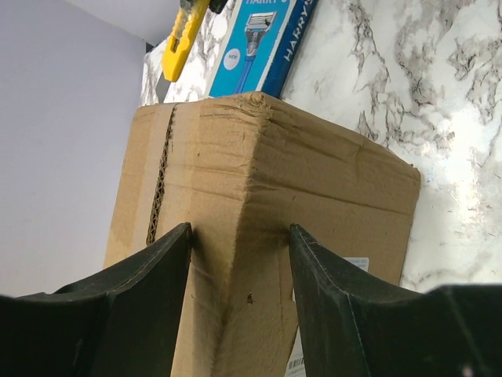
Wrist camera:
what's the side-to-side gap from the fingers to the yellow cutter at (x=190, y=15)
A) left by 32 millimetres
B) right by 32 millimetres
A

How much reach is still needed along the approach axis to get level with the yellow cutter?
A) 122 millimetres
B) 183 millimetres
A

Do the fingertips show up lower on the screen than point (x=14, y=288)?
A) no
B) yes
A

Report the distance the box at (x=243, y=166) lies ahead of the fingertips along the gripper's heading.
7 millimetres.

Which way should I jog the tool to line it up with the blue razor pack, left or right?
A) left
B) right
B

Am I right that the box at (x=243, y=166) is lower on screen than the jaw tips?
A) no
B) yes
A

